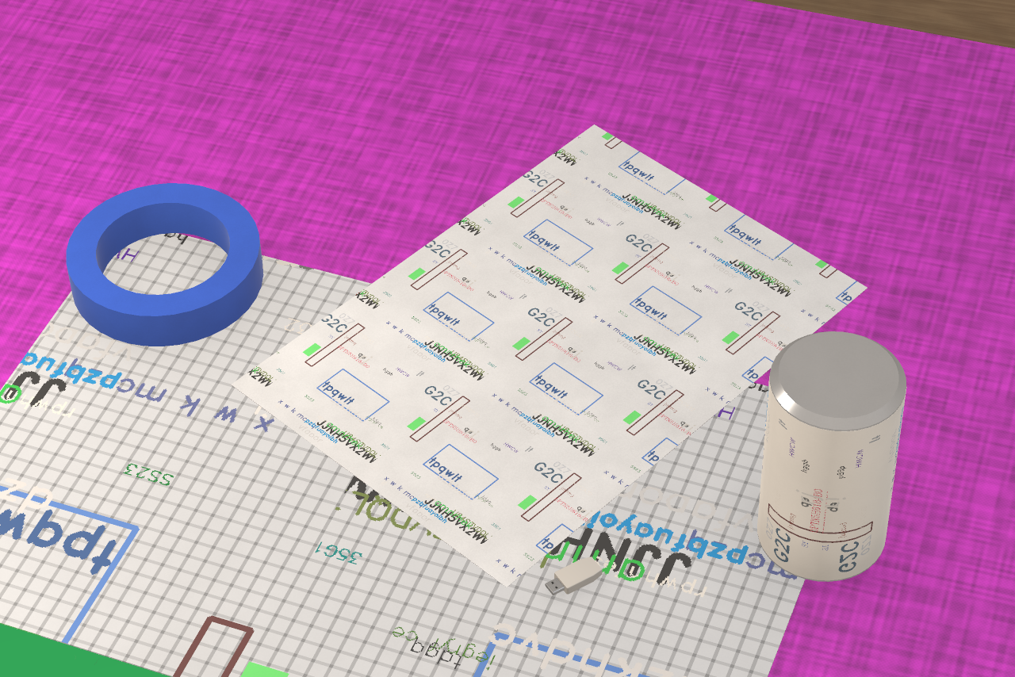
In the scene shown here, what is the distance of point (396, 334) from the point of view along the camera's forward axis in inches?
55.93

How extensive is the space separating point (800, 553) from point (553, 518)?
0.13 meters

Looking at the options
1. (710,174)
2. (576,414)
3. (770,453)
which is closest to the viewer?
(770,453)

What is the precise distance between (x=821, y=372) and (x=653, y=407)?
0.17 m

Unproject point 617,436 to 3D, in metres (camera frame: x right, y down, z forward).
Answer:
(0.059, 0.053, 1.364)

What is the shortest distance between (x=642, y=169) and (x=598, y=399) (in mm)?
190

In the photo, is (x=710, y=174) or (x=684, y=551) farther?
(x=710, y=174)

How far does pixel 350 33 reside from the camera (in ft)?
5.29

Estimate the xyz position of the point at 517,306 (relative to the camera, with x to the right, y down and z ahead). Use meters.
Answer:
(0.006, -0.018, 1.435)

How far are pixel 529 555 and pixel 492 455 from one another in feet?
0.24

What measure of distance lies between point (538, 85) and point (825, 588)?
0.43 meters

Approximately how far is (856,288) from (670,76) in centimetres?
21.4

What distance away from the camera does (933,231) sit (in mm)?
1474

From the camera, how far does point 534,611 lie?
128.1cm

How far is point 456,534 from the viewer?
4.322ft

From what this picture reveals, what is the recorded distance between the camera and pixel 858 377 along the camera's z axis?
122.3cm

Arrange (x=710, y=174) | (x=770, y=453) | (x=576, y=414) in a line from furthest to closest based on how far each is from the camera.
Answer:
(x=710, y=174), (x=576, y=414), (x=770, y=453)

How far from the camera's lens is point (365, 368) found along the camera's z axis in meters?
1.40

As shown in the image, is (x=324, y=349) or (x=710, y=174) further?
(x=710, y=174)

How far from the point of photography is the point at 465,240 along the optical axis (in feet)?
4.83

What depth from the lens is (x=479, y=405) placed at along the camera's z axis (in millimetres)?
1382

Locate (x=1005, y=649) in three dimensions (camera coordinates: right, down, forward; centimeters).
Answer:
(24.8, 15.5, 126.0)
